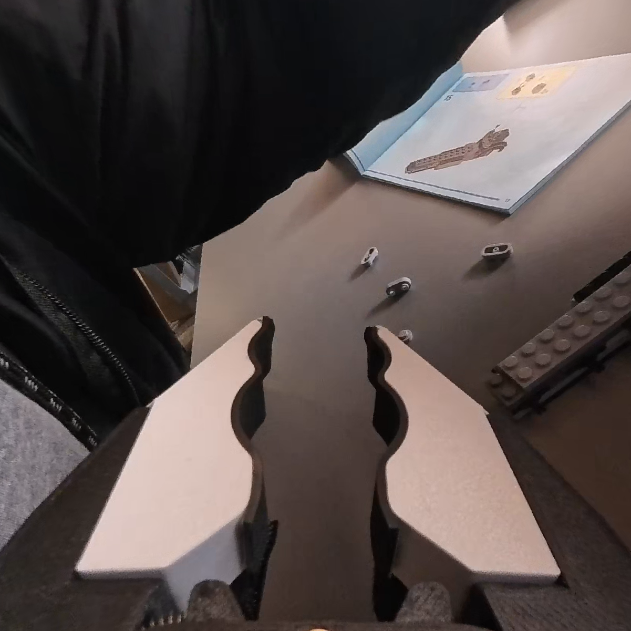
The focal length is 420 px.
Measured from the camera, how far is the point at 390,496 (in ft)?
0.235

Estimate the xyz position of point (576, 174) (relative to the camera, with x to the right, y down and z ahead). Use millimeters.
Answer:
(139, -72, 234)

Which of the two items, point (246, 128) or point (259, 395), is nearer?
point (259, 395)

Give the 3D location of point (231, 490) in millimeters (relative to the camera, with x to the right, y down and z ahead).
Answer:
(-15, 32, 72)

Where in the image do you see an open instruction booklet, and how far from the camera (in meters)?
[526,124], 0.294 meters

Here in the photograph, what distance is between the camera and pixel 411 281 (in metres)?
0.262

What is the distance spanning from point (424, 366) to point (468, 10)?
0.160 metres

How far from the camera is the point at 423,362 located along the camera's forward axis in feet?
0.367

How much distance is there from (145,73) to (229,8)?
4.9cm

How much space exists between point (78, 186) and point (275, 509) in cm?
17.8

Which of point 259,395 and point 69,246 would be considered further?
point 69,246

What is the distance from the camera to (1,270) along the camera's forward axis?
195 millimetres

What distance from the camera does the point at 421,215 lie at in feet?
1.008

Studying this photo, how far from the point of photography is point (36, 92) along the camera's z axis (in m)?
0.178

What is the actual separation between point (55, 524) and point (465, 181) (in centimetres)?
29.6

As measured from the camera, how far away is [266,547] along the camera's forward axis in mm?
193

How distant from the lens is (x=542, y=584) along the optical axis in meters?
0.058
